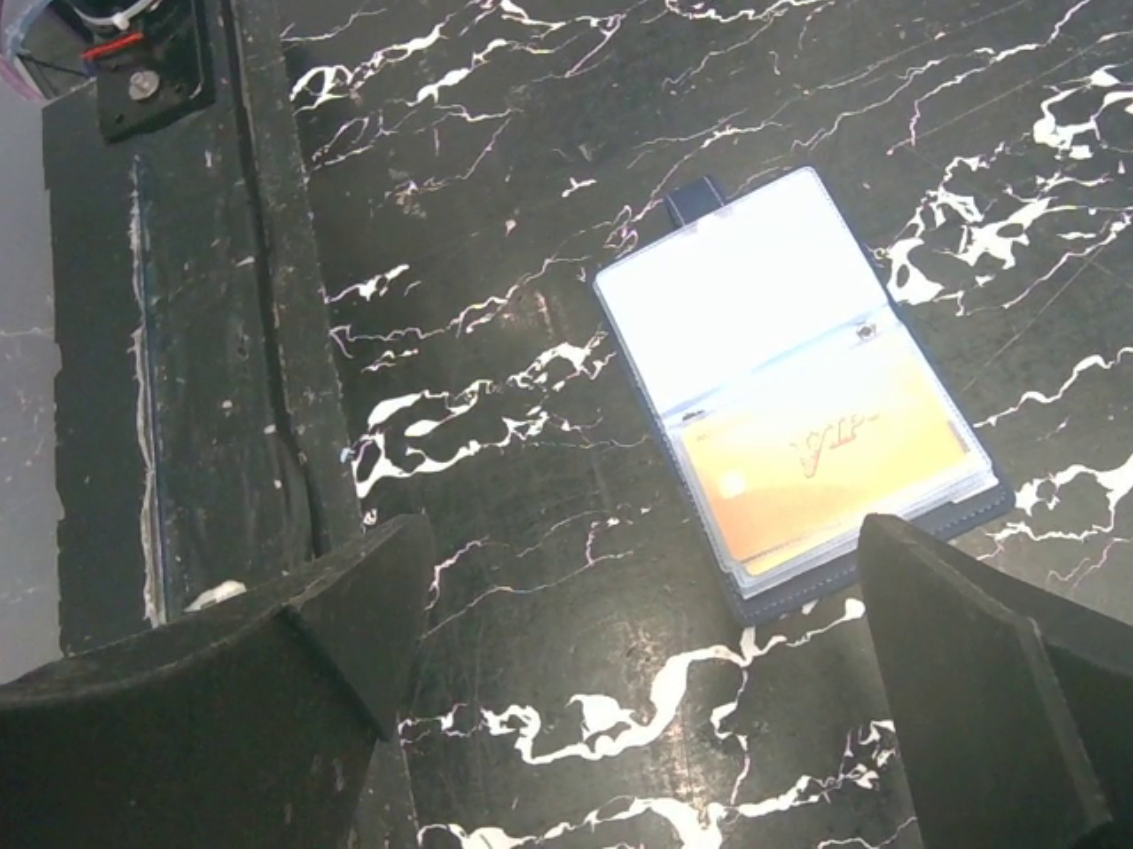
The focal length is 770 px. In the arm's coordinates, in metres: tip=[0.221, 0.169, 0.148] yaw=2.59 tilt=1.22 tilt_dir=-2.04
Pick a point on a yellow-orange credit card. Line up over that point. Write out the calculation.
Yellow-orange credit card: at (811, 454)
Going straight down, the gripper lands at: (731, 604)
Error right in the image ≈ 0.032 m
Error up in the image ≈ 0.049 m
Image right, in the arm's axes = (cos(yaw), sin(yaw)) = (cos(2.59), sin(2.59)) = (-0.852, 0.524)
Image up, in the arm's axes = (-sin(yaw), cos(yaw)) = (-0.524, -0.852)
Move = error right × image right + error up × image up = 0.032 × (-0.852, 0.524) + 0.049 × (-0.524, -0.852) = (-0.053, -0.025) m
Target = tip + move = (0.221, 0.169) + (-0.053, -0.025) = (0.168, 0.144) m
Distance to move = √((-0.053)² + (-0.025)²) = 0.059 m
Lined up to begin with (within 0.02 m)? 0.059 ≥ 0.02, so no
